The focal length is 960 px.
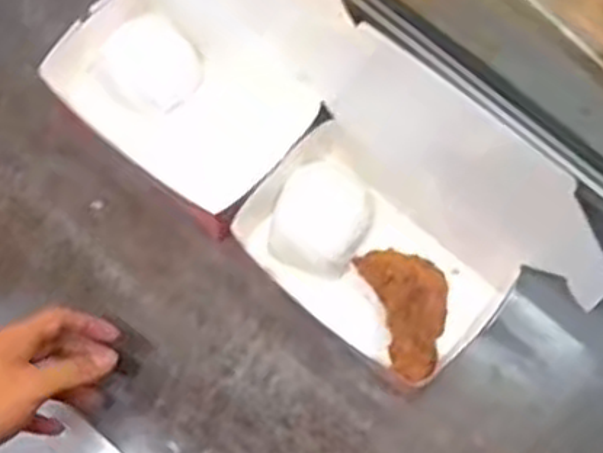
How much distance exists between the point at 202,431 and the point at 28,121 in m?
0.282

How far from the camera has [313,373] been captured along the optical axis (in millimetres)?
709

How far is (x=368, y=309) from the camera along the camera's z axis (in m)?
0.727

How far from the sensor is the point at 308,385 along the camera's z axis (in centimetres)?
70.6

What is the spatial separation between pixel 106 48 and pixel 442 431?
0.392m

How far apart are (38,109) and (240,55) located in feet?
0.544

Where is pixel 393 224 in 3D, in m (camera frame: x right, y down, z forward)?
(0.070, -0.002, 0.726)

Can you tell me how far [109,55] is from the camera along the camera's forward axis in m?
0.760

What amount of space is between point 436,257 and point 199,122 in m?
0.220

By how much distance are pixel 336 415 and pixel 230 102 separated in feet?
0.850

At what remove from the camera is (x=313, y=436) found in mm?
696

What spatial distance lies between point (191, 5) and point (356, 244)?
8.82 inches

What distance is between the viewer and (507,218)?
0.716 meters

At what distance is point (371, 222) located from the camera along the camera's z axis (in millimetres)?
727

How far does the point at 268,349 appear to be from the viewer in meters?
0.710

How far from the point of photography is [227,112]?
0.762m

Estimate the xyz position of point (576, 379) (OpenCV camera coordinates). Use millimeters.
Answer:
(204, 114, 702)

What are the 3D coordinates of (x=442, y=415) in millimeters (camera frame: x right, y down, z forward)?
(105, 141, 703)
